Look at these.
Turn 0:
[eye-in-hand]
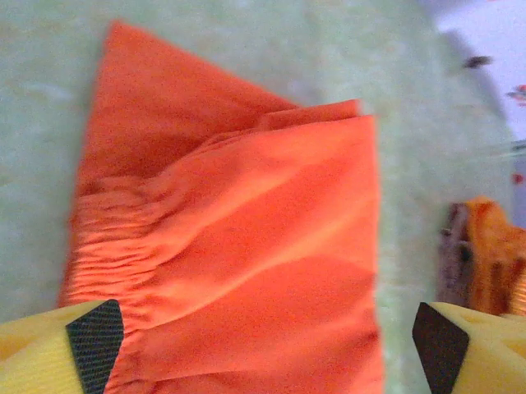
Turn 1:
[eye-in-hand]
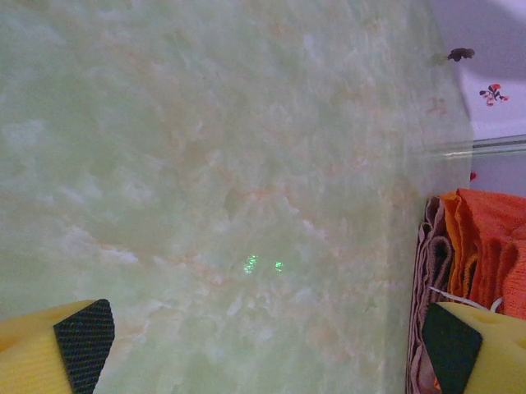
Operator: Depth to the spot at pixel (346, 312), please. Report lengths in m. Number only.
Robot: 0.307
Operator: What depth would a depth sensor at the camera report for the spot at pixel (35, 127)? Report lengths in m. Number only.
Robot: 0.126
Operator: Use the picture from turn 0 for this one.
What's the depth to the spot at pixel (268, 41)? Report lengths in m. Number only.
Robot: 0.316
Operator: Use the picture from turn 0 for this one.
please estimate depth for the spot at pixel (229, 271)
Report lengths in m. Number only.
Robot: 0.211
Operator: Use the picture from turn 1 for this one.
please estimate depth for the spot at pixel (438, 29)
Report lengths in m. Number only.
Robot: 0.552
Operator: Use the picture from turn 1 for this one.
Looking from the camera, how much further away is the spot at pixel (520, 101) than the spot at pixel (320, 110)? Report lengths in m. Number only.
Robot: 0.377
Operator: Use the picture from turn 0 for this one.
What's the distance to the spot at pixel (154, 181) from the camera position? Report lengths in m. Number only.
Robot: 0.202
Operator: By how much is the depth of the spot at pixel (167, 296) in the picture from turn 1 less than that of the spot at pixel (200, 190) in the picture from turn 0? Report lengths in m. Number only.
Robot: 0.038
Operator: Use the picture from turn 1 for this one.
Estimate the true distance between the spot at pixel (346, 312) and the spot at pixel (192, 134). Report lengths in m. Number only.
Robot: 0.226
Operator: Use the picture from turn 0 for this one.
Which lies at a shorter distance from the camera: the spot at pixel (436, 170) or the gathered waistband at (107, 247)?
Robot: gathered waistband at (107, 247)
